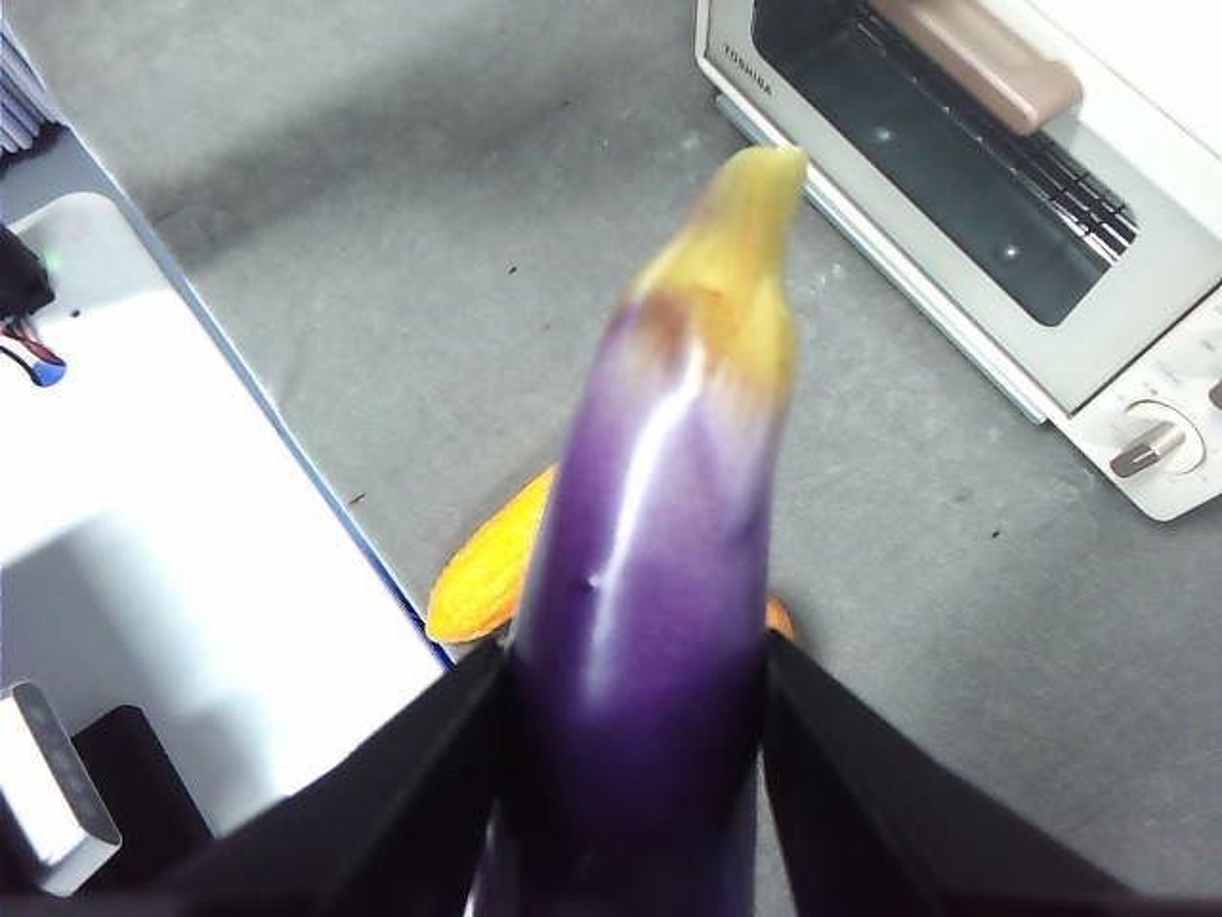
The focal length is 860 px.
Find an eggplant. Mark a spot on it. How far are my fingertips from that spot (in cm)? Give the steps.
Where the fingertips would meet: pixel (633, 662), depth ≈ 12.3 cm
Eggplant: pixel (625, 810), depth ≈ 9.5 cm
Forward = object depth - fingertip depth = 9.5 - 12.3 = -2.8 cm
Right of the fingertips ≈ -0.1 cm
Down from the fingertips ≈ 0.9 cm
Distance = √(forward² + right² + down²) = √((-2.8)² + (-0.1)² + 0.9²) = 2.9 cm
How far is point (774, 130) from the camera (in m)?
0.498
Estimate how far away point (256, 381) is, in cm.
48.5
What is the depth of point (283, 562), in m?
0.442
